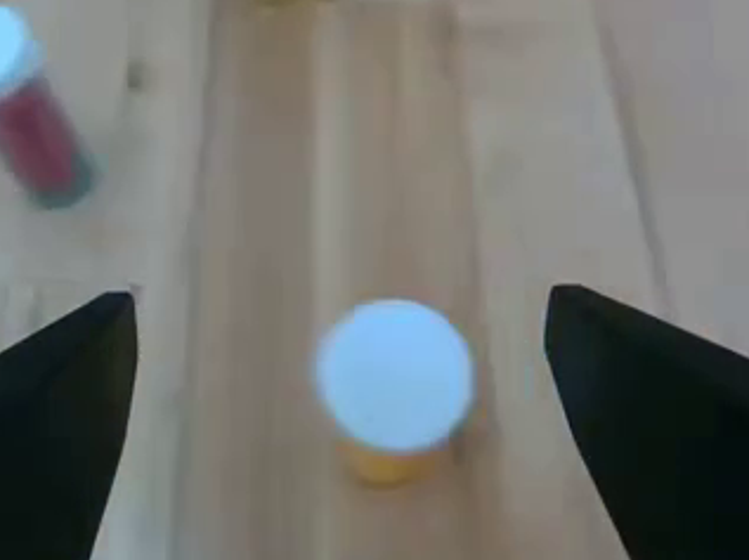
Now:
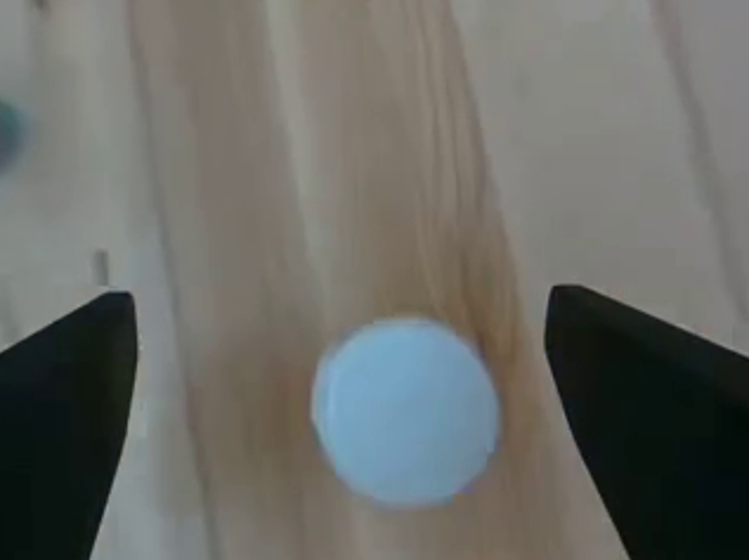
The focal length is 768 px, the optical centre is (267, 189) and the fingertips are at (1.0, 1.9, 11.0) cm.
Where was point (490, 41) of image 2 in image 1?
[496, 162]
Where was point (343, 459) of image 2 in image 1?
[336, 406]
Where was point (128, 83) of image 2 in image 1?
[192, 156]
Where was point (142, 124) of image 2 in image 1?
[197, 187]
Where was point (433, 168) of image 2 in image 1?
[436, 243]
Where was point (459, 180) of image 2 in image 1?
[456, 253]
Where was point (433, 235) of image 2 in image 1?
[431, 290]
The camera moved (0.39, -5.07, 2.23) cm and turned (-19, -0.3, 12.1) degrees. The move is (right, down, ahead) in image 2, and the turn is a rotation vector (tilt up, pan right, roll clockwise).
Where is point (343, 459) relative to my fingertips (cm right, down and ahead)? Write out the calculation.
Same point in image 1: (336, 406)
Lens distortion: small
Corrected for the turn = (336, 406) rotated by (19, 0.3, -12.1) degrees = (354, 129)
Shift in y = 129 − 459 = -330 px
Pixels from centre = 129 − 189 = -60 px
Depth = (focal length × move down − pixels from centre × move ahead) / shift = (768 × (-5.07) − (-60) × 2.23) / (-330) = (-3893.76 − (-133.8)) / (-330) = -3759.96 / (-330) = 11.4 cm
Right of the camera = (x − centre x) × depth / focal length = (343 − 267) × 11.4 / 768 = 1.1 cm
Down from the camera = (y − centre y) × depth / focal length = (459 − 189) × 11.4 / 768 = 4.0 cm
From the fingertips = (right, down, depth) − fingertips = (1.1, 4.0, 11.4) − (1.0, 1.9, 11.0) = (0.1, 2.1, 0.4) cm
Between the fingers? no
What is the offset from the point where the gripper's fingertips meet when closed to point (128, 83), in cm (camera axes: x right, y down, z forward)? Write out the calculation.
Same point in image 1: (192, 156)
Lens distortion: small
Corrected for the turn = (192, 156) rotated by (19, 0.3, -12.1) degrees = (157, -93)
Shift in y = -93 − 83 = -176 px
Pixels from centre = -93 − 189 = -282 px
Depth = (focal length × move down − pixels from centre × move ahead) / shift = (768 × (-5.07) − (-282) × 2.23) / (-176) = (-3893.76 − (-628.86)) / (-176) = -3264.9 / (-176) = 18.6 cm
Right of the camera = (x − centre x) × depth / focal length = (128 − 267) × 18.6 / 768 = -3.4 cm
Down from the camera = (y − centre y) × depth / focal length = (83 − 189) × 18.6 / 768 = -2.6 cm
From the fingertips = (right, down, depth) − fingertips = (-3.4, -2.6, 18.6) − (1.0, 1.9, 11.0) = (-4.4, -4.5, 7.6) cm
Between the fingers? no
